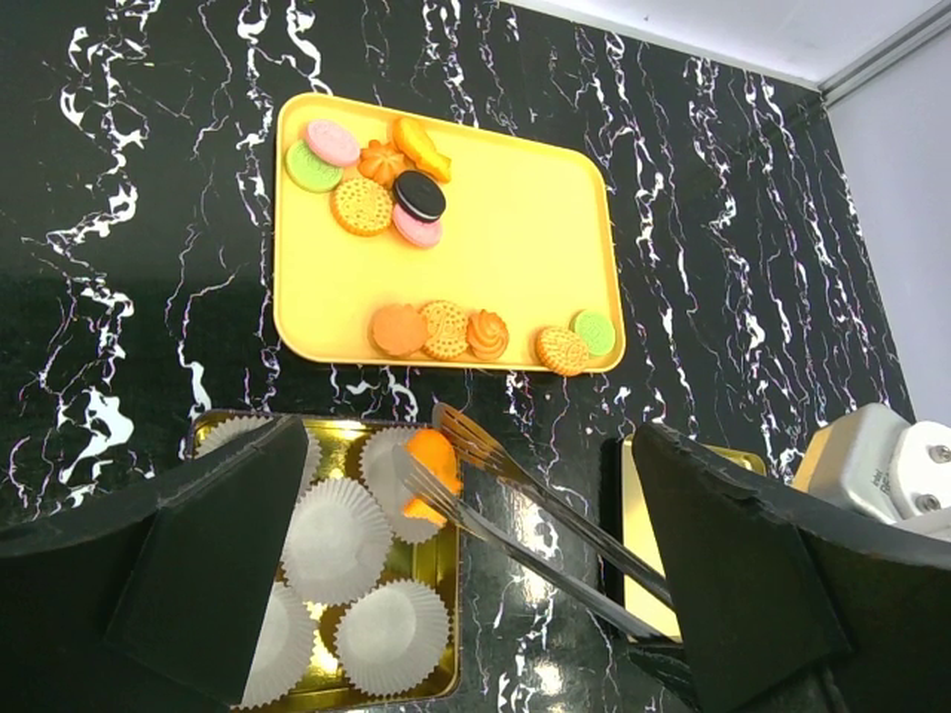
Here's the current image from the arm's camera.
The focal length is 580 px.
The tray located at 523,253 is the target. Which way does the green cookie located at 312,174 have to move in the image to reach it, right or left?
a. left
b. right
b. right

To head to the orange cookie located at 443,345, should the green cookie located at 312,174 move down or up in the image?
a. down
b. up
a. down

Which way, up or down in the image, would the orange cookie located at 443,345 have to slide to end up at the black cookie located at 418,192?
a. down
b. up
b. up

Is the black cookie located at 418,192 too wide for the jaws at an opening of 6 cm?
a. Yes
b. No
b. No

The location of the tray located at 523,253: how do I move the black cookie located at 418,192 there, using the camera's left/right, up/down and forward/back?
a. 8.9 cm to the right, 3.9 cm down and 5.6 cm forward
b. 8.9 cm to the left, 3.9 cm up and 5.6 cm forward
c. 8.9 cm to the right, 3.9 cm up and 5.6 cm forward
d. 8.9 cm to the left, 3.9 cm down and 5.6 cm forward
a. 8.9 cm to the right, 3.9 cm down and 5.6 cm forward

